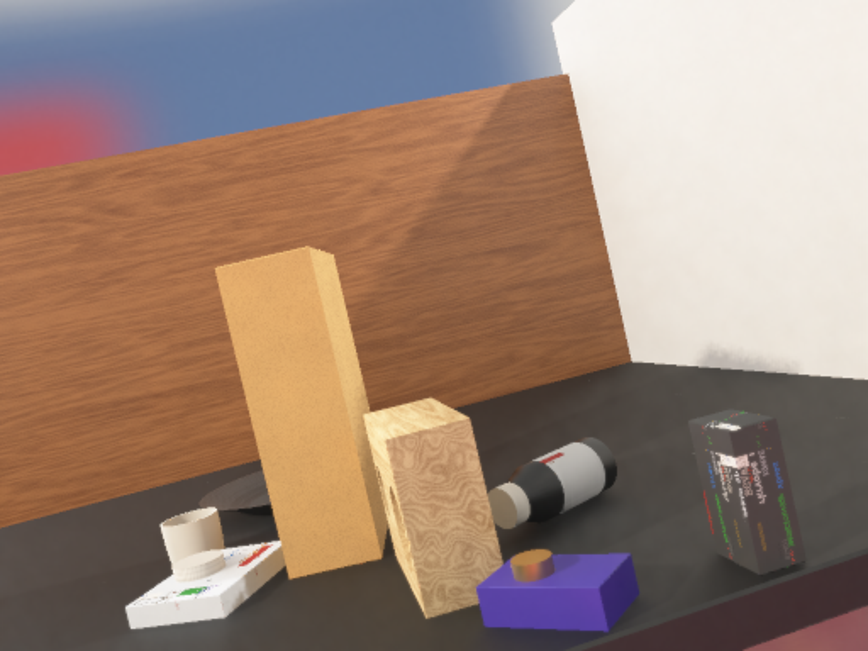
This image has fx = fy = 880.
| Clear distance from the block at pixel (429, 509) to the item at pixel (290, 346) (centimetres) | 1.1 |
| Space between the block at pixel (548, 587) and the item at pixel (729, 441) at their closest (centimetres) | 5.8 |
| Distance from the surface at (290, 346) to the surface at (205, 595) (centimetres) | 18.1 |
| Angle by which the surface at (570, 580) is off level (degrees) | 2 |
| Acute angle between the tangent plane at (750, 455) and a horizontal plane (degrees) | 90 |
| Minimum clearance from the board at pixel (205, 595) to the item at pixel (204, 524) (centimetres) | 1.0 |
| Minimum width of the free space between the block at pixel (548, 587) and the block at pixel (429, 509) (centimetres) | 0.7 |
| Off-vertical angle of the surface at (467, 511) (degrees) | 0 |
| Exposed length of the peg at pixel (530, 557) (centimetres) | 0.9 |
